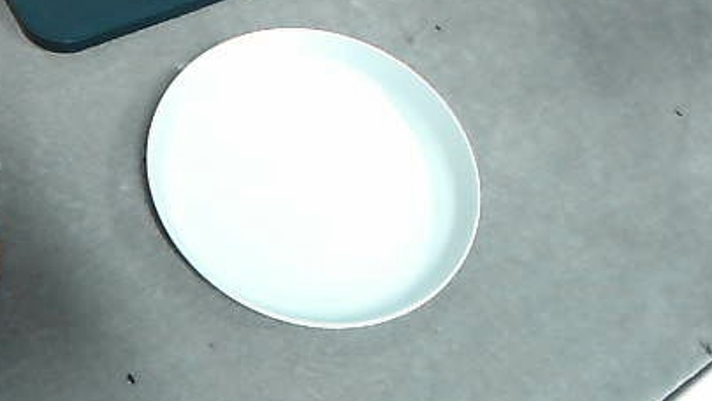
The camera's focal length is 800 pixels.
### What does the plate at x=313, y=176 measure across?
~18.7 cm

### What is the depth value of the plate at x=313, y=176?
~45.0 cm

